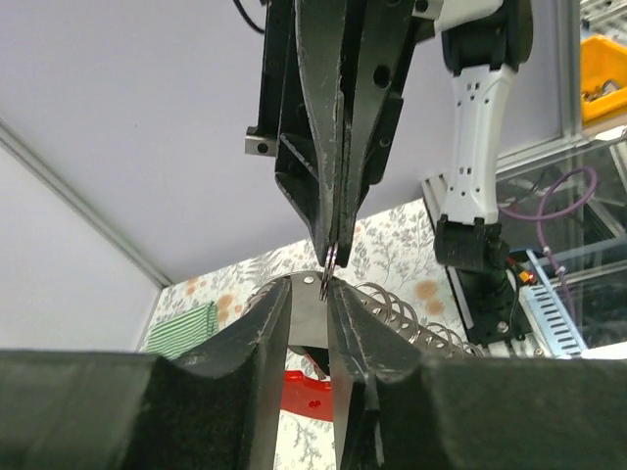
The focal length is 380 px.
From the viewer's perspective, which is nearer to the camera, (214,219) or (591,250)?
(591,250)

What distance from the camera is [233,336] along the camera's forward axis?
8.7 cm

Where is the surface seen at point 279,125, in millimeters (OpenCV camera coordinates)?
(-18, -56, 187)

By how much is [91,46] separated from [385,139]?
695 millimetres

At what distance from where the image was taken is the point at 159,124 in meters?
0.760

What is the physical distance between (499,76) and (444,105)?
0.294m

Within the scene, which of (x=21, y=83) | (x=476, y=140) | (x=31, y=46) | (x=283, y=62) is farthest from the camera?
(x=21, y=83)

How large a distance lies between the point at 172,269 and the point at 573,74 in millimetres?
998

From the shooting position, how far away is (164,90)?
0.714 metres

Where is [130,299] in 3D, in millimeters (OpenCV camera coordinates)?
(-465, 148, 949)

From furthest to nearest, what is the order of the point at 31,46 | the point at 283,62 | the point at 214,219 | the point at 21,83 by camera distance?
the point at 214,219 → the point at 21,83 → the point at 31,46 → the point at 283,62

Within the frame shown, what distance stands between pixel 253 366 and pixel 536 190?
76.4 cm

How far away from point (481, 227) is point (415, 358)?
17.68 inches

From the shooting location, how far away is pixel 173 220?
92.5 centimetres

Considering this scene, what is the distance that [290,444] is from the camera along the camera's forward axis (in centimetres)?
55.5

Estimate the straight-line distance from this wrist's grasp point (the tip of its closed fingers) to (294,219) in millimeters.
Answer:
772

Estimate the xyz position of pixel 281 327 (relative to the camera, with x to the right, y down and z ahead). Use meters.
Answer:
(-0.010, 0.026, 0.114)

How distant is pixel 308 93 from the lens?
0.151m

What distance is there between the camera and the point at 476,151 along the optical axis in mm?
475

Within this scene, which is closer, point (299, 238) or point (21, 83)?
point (21, 83)

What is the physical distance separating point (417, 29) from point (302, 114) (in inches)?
2.62

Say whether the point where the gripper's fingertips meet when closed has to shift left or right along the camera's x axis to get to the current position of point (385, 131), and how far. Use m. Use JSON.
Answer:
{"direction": "right", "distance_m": 0.040}

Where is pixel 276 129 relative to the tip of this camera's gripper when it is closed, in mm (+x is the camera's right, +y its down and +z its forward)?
(-17, -78, 56)

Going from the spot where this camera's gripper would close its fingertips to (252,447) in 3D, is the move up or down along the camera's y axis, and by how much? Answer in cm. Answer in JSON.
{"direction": "down", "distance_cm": 1.9}

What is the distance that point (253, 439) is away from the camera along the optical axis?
2.69 inches

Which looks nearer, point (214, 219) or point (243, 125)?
point (243, 125)

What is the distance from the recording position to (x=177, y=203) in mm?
890
